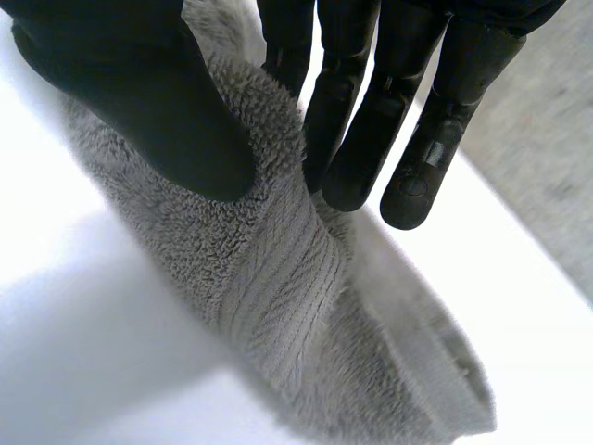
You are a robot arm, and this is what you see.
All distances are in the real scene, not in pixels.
**Question:** Please estimate how far the spot at (585, 180) lies from the spot at (572, 200).
**Answer:** 32 millimetres

**Question:** Distance of the spot at (509, 268) from camera < 1000 millimetres? Answer yes or no.
**Answer:** Yes

**Question:** Which is closer to where the photo was taken from, the spot at (570, 29) or the spot at (498, 294)?
**Answer:** The spot at (498, 294)

